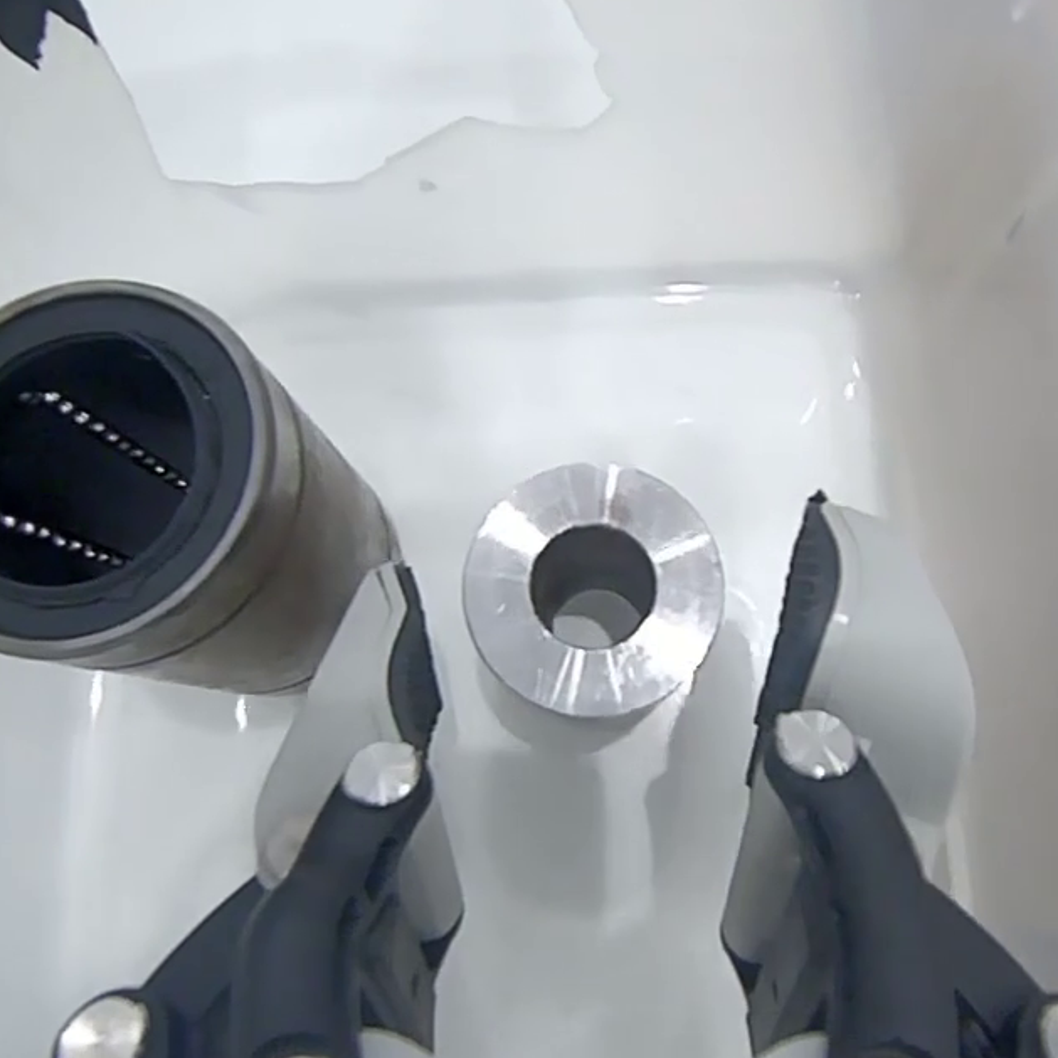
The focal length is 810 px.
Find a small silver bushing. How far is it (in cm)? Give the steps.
Position in the image: (517, 571)
Endpoints: (480, 529), (707, 653)
Apparent span = sqrt((707 - 480)^2 + (653 - 529)^2) = 259 px
Real span: about 3.8 cm
Distance from the camera = focal length * real span / apparent span = 810 * 3.8 / 259 = 11.9 cm
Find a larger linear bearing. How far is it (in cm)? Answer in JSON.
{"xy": [254, 517], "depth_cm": 10.1}
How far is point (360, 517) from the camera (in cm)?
14.4
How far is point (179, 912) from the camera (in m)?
0.157
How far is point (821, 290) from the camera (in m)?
0.182
